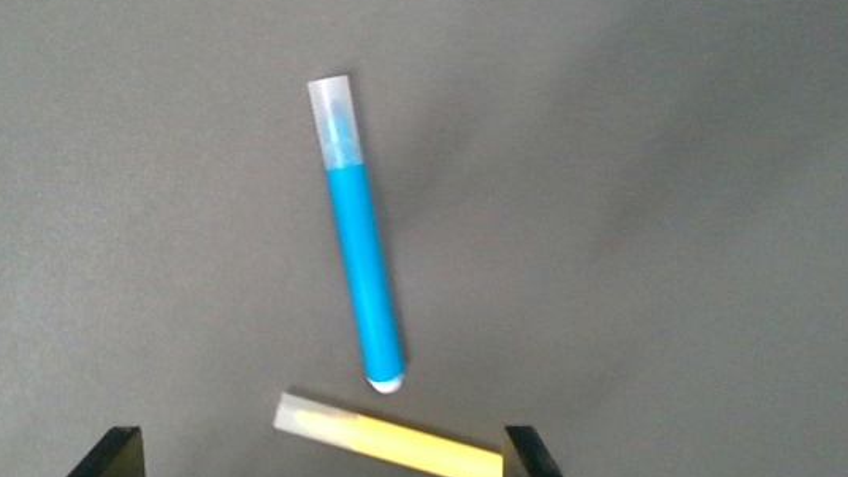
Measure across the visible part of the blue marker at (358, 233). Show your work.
Real size ~ 13.5 cm
Edges: (327, 78), (390, 392)
Size in the image = sqrt((390 - 327)**2 + (392 - 78)**2) = 320 px
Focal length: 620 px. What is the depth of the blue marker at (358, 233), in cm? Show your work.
Distance = focal length * real size / size in the image = 620 * 13.5 / 320 = 26.2 cm
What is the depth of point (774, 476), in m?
0.289
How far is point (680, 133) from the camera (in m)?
0.253
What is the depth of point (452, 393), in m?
0.276
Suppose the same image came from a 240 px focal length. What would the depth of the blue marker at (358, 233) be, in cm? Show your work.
Distance = focal length * real size / size in the image = 240 * 13.5 / 320 = 10.1 cm
